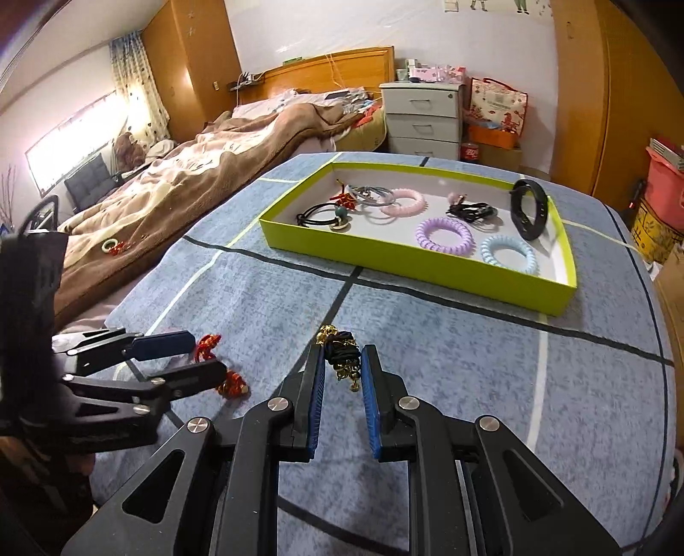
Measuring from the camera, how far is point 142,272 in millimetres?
446

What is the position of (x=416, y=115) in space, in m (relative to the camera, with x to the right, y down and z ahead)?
(0.378, -0.857, 1.070)

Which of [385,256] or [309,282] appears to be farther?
[309,282]

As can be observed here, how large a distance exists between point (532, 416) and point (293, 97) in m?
1.989

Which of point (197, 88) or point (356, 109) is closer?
point (356, 109)

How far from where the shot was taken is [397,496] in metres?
0.100

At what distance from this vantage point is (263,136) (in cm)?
100.4

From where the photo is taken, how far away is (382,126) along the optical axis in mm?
1180

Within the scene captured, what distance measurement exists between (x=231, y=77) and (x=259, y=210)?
2.396m

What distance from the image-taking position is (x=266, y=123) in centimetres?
116.7

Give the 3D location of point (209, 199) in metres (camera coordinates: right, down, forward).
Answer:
(-0.322, -0.216, 0.569)

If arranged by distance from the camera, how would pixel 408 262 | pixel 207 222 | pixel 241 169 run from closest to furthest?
pixel 408 262 < pixel 207 222 < pixel 241 169

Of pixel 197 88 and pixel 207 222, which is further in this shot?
pixel 197 88

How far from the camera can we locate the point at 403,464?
112 millimetres

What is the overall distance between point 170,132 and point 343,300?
2953 mm

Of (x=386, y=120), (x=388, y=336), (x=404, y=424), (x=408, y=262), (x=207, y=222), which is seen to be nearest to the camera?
(x=404, y=424)

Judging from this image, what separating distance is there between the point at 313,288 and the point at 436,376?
0.381ft

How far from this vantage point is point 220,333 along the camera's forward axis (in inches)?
7.65

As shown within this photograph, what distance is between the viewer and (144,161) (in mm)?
1675

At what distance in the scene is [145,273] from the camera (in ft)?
1.478

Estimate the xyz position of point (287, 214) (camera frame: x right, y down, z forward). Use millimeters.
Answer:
(-57, -79, 274)

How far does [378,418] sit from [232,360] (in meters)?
0.138
